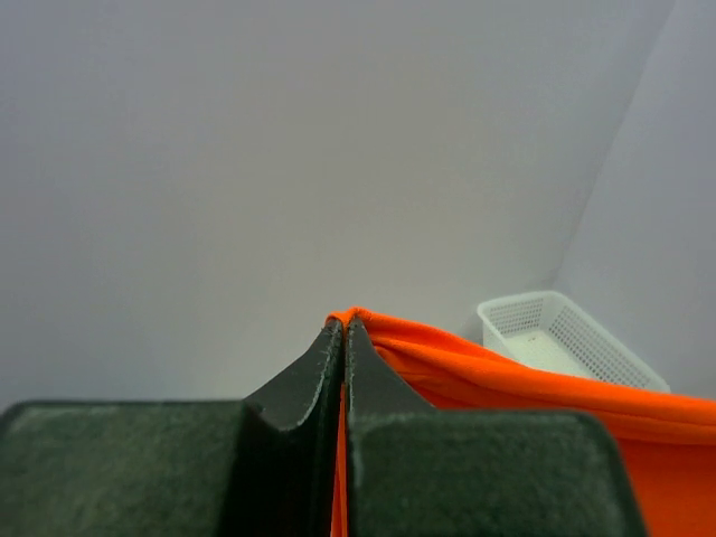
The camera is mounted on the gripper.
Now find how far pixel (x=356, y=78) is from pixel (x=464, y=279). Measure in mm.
Estimated: 492 mm.

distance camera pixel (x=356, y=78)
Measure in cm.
Maybe 56.8 cm.

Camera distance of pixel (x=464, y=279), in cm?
About 91.7 cm from the camera.

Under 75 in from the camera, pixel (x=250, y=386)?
yes

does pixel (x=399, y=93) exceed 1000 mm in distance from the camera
no

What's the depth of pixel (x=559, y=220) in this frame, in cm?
Depth: 97.3 cm.

